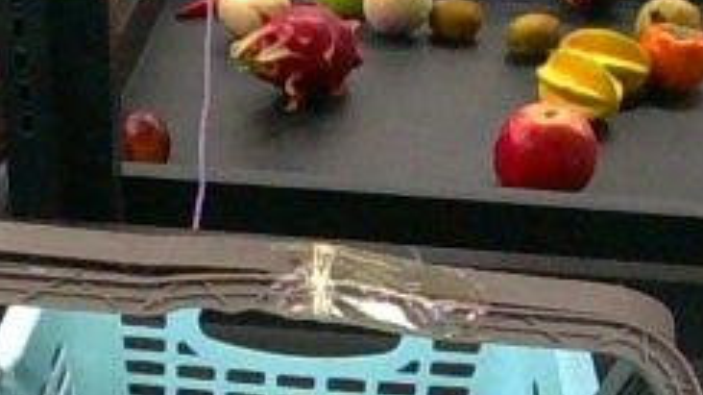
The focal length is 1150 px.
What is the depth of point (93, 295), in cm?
39.2
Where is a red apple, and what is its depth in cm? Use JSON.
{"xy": [548, 142], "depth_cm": 108.2}
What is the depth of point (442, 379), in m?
0.635
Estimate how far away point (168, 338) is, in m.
0.636
